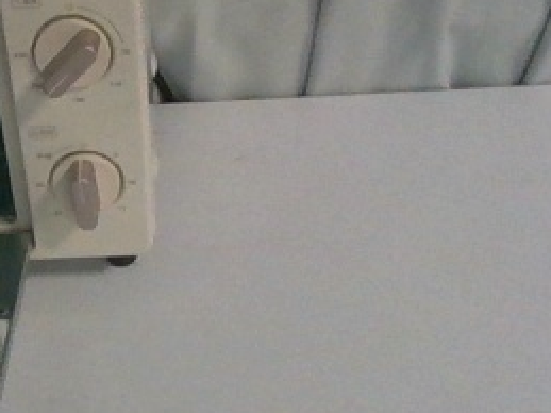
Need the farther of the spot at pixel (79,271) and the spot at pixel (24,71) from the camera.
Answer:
the spot at pixel (79,271)
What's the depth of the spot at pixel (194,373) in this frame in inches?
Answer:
17.1in
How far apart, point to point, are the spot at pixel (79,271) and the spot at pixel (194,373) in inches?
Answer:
3.8in
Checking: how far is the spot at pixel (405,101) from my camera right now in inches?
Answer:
25.6in
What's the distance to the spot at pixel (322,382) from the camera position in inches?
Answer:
17.1in
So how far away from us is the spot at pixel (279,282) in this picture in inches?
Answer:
19.2in
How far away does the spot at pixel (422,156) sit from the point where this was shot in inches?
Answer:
23.4in
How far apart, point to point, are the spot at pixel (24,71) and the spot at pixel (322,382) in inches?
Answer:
8.2in
